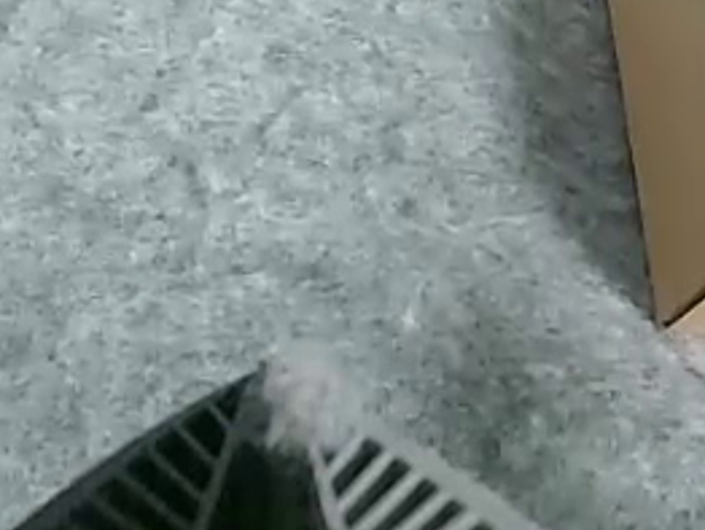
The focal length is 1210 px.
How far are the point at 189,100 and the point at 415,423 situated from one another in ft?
0.275

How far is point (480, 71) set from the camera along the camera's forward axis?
0.281m

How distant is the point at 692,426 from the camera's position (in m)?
0.246

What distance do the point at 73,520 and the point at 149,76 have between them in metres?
0.164

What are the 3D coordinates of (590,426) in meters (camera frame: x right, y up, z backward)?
(0.047, -0.032, -0.241)

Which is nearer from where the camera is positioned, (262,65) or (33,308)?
(33,308)

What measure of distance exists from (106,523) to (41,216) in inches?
5.43

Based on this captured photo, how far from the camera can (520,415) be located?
238 millimetres

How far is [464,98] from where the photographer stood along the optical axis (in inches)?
10.85

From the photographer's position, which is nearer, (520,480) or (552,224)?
(520,480)

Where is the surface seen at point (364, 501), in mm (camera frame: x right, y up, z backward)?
(1, -20, -106)

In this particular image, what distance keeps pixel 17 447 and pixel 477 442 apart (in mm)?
85

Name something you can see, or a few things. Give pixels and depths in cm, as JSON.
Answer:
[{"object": "cardboard box", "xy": [671, 30], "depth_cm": 26.3}]

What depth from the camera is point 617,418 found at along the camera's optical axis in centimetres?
24.3

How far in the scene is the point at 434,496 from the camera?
10.6cm

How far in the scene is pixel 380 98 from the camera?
0.270 meters

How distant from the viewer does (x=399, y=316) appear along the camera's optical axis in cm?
24.3
